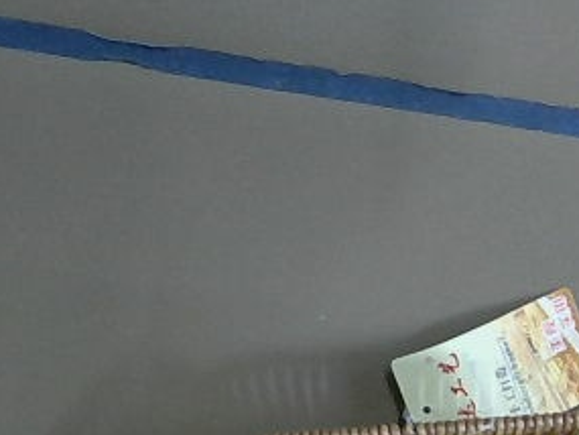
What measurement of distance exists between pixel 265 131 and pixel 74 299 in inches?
3.58

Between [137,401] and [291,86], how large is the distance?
0.13 meters

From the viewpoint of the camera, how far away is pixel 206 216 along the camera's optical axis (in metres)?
0.34

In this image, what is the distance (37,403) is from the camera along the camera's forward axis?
0.34m

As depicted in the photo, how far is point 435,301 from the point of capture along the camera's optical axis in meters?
0.34

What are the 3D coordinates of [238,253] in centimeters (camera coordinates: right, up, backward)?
(-1.8, -1.3, -33.7)

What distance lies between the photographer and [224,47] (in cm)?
33.5

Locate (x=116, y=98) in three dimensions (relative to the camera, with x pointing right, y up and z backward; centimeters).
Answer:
(-6.0, 4.1, -33.4)

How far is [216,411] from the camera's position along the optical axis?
33.8cm

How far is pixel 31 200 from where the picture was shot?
1.093 ft

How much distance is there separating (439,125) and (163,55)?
10.0 centimetres

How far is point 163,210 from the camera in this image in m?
0.34

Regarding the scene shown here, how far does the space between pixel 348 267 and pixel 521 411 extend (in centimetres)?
8.1

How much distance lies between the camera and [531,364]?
0.34m

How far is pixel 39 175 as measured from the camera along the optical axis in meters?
0.33

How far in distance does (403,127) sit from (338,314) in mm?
71

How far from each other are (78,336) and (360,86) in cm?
13.5

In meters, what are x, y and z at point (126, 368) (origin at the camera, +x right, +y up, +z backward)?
(-0.059, -0.055, -0.336)
